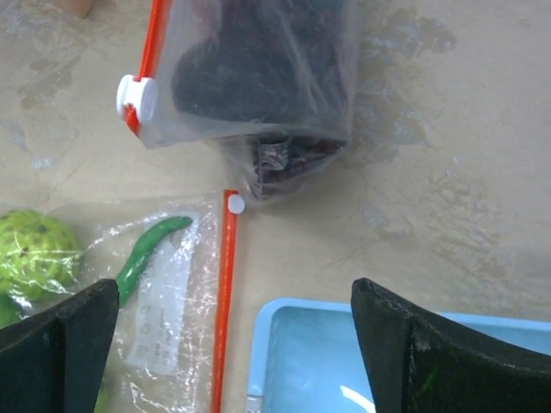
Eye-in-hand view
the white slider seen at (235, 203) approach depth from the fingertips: 16.3 centimeters
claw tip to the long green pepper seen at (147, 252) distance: 21.3 centimeters
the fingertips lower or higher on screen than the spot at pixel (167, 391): higher
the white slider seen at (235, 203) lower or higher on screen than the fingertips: higher
